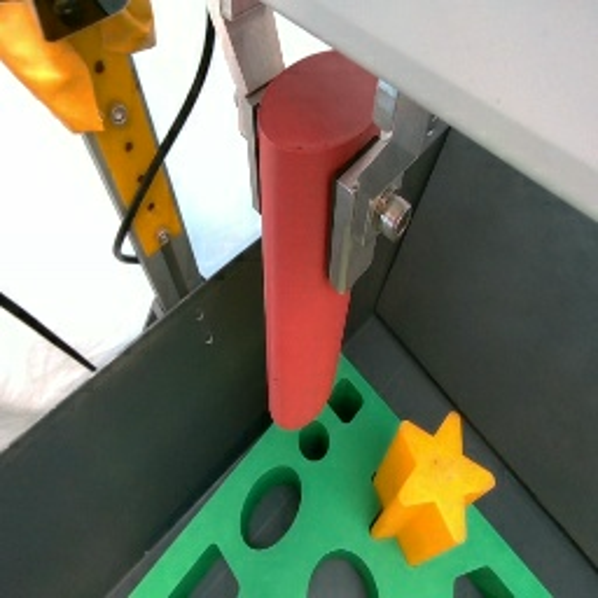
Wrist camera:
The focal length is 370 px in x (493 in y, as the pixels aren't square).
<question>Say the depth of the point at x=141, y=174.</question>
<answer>The point at x=141, y=174 is at a depth of 242 mm.</answer>
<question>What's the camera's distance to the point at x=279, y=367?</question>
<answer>From where the picture was taken, the point at x=279, y=367 is about 200 mm away.</answer>
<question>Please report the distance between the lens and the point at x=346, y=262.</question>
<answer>Seen from the camera, the point at x=346, y=262 lies at a depth of 138 mm.</answer>
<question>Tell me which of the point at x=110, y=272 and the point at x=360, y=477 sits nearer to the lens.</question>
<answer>From the camera's viewpoint, the closer of the point at x=110, y=272 and the point at x=360, y=477 is the point at x=360, y=477.</answer>
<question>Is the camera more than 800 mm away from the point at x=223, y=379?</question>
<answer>no</answer>
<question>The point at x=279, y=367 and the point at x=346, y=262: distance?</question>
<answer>The distance of the point at x=279, y=367 from the point at x=346, y=262 is about 78 mm.</answer>
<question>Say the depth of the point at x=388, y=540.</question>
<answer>The point at x=388, y=540 sits 277 mm from the camera.</answer>
